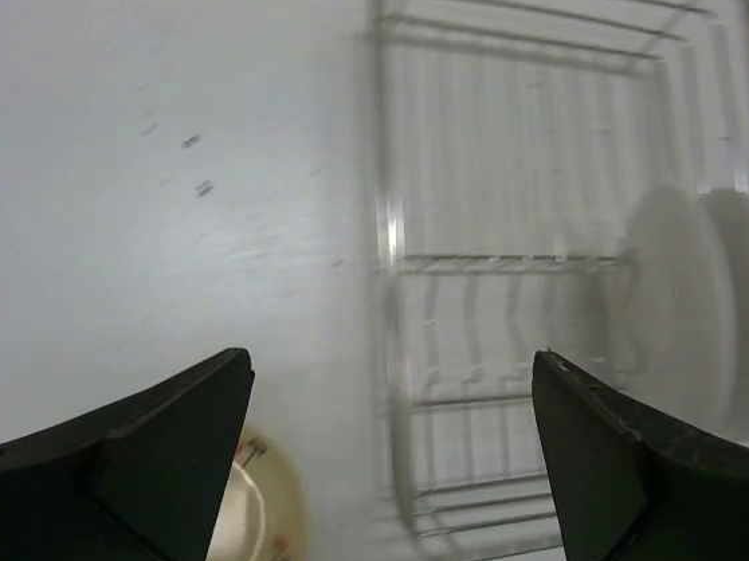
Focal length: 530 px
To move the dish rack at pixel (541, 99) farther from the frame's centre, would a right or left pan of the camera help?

left

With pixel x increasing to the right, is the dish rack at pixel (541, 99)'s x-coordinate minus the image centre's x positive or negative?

positive

